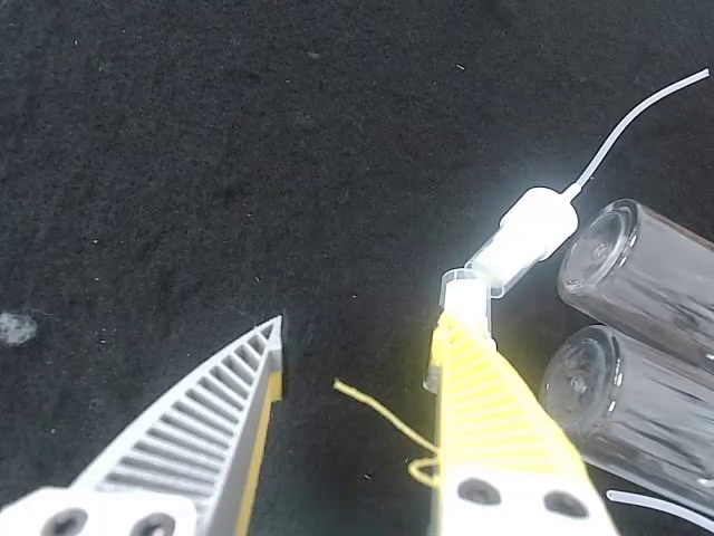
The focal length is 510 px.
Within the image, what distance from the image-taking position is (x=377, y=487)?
15.9 cm

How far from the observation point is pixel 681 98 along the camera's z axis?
0.246 m

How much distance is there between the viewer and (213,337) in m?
0.164

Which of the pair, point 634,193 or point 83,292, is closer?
point 83,292

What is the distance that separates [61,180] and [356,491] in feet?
0.462

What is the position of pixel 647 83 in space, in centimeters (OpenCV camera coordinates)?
(14.7, -8.6, 24.6)

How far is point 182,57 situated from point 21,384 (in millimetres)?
130

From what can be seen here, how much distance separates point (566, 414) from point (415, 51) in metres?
0.159

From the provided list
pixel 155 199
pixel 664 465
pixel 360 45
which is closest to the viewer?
pixel 664 465

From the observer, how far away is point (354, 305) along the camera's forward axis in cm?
17.8

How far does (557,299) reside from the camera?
0.632ft

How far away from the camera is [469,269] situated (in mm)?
181

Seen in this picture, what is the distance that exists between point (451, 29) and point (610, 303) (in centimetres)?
14.2

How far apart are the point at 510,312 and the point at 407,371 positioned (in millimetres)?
46

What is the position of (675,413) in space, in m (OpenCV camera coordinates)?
(0.093, 0.043, 0.142)

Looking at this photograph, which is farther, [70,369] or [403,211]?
[403,211]

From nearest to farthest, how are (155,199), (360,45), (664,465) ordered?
(664,465), (155,199), (360,45)

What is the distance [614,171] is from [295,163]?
0.140 m

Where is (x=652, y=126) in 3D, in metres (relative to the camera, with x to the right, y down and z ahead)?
(0.143, -0.062, 0.236)

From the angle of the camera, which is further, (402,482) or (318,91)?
(318,91)

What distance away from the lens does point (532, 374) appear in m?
0.181

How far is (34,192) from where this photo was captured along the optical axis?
170mm

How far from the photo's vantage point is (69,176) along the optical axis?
174 mm
